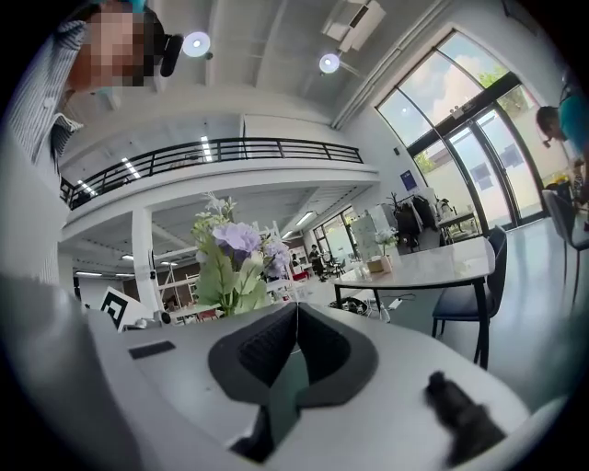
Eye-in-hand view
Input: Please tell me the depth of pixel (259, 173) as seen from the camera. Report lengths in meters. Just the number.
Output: 2.30
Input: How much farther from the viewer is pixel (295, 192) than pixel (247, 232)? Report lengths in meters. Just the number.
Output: 3.39
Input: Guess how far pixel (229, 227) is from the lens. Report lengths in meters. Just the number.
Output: 0.18
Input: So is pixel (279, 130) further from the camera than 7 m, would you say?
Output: no
